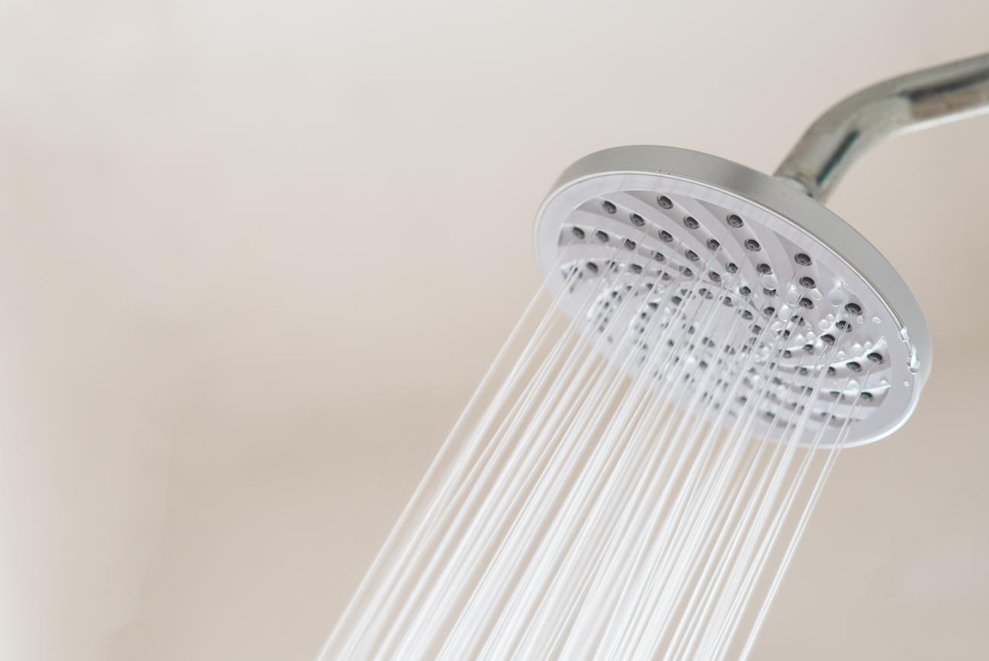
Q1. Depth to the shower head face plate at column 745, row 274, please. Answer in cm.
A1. 55.0

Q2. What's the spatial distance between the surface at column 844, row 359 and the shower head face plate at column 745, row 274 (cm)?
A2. 4.9

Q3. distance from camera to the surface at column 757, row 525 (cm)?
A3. 60.3

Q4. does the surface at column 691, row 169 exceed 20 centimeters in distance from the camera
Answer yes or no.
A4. Yes

